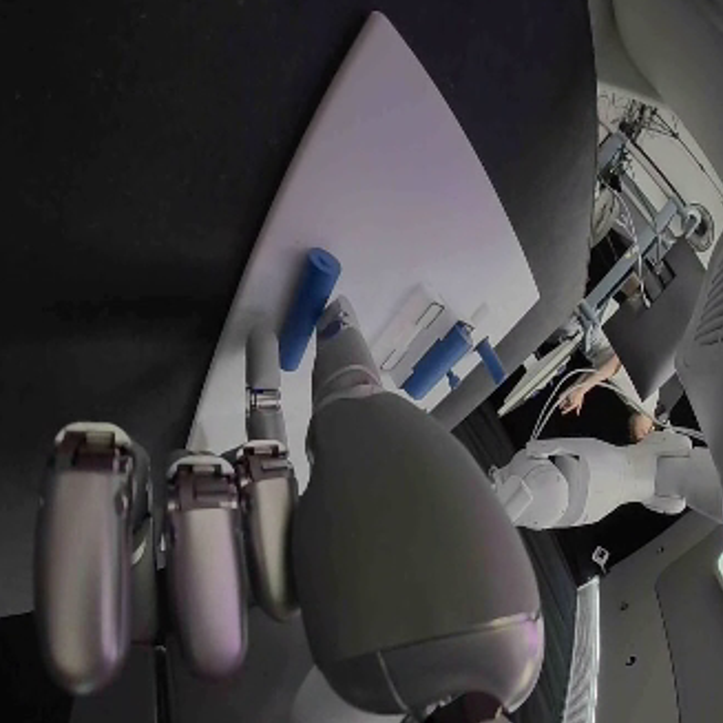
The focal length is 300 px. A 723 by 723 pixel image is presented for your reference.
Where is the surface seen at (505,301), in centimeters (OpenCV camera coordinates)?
(15.7, -5.5, 31.1)

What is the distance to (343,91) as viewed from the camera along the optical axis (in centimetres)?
8.5

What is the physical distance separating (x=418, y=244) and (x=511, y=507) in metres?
0.347

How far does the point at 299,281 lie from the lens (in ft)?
0.400

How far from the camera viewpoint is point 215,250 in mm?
100

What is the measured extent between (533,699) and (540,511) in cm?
172.9

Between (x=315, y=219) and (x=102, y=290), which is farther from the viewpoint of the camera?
(x=315, y=219)

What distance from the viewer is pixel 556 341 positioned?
1.573m

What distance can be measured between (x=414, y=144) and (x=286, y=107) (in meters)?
0.057

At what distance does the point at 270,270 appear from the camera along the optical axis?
4.57 inches

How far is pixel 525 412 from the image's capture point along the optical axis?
2358mm

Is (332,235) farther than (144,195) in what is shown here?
Yes

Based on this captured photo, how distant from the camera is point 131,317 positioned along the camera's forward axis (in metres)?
0.093

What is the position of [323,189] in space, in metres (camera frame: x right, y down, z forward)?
(-0.013, -0.052, 0.106)

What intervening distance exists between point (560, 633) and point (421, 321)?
104.75 inches

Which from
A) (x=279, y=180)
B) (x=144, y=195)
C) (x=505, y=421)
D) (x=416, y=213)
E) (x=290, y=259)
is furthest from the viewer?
(x=505, y=421)

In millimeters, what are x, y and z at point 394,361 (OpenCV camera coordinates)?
(24, 0, 222)

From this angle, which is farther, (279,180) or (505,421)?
(505,421)

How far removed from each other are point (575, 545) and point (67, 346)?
3369 mm

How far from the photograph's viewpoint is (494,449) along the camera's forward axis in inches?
84.74

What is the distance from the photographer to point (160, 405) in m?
0.132

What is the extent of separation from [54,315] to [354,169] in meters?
0.119

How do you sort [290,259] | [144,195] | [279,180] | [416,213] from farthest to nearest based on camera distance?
[416,213]
[290,259]
[279,180]
[144,195]
